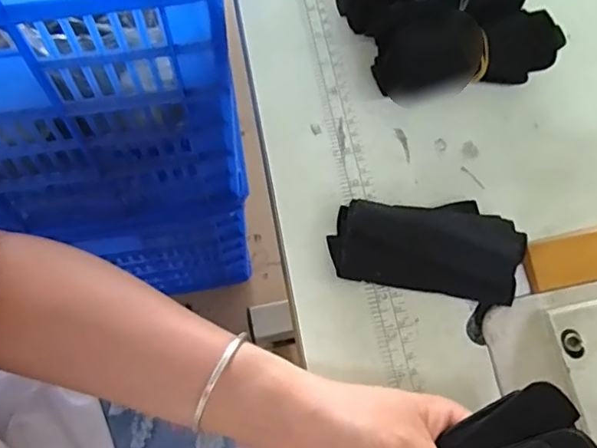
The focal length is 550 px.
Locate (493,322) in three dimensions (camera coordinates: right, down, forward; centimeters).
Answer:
(12.6, 6.4, 35.1)

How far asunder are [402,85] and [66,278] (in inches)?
10.55

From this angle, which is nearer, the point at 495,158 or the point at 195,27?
the point at 495,158

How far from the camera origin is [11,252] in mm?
350

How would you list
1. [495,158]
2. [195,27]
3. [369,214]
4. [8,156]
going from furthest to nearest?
[8,156]
[195,27]
[495,158]
[369,214]

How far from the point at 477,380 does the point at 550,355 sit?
47mm

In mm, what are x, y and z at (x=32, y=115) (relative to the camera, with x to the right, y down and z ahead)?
(-257, -104, 533)

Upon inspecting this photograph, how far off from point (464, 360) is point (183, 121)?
1.299ft

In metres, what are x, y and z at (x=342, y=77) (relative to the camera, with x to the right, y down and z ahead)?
(0.033, -0.109, 0.419)

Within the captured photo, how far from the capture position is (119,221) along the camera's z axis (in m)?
0.739

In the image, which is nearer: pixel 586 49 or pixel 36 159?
pixel 586 49

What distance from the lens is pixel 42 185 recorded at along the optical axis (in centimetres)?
63.3

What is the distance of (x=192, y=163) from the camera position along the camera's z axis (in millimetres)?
676

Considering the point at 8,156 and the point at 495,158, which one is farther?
the point at 8,156

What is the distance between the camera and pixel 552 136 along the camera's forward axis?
0.407 meters

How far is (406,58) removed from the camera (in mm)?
400

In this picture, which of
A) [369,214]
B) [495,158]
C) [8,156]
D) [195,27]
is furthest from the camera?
[8,156]

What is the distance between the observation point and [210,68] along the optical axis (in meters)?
0.528

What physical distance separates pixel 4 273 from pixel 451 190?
30.0 centimetres

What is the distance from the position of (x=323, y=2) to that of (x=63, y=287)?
290 mm

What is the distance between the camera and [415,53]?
1.308 feet

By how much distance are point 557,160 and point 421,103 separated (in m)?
0.106

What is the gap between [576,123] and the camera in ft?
1.355
